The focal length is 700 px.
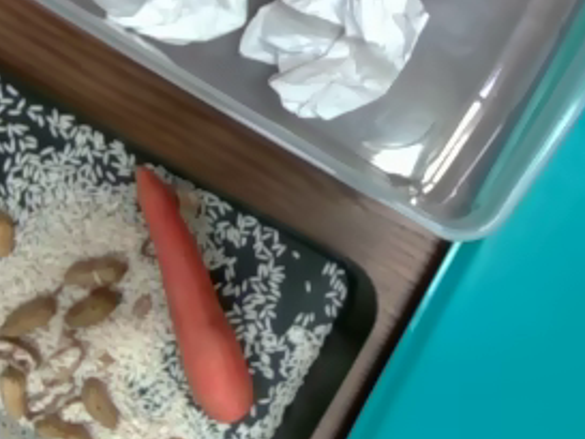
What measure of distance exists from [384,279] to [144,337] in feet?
0.411

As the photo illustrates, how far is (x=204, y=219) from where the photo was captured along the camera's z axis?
0.356 meters

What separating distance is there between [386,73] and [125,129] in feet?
0.445

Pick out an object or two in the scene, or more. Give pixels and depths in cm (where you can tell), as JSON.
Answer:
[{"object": "clear tub", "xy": [579, 16]}, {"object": "carrot", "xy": [196, 303], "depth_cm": 33.6}]

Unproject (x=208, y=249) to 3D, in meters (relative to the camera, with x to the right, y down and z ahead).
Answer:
(-0.042, 0.015, 0.358)

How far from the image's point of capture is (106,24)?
0.930 ft

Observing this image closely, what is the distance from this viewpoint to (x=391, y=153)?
35.2 cm

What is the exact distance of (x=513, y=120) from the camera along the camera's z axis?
342 mm

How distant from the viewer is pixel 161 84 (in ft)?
1.150

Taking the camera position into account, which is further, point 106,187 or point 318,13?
point 106,187

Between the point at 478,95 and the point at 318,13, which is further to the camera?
the point at 478,95

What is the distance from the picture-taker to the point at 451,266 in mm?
354

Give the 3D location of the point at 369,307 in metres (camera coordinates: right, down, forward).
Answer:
(0.040, 0.045, 0.362)

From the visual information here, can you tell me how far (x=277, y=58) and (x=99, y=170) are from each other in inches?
4.14

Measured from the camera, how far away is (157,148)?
355mm

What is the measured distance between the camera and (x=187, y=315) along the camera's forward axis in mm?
337

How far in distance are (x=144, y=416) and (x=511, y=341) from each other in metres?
0.193
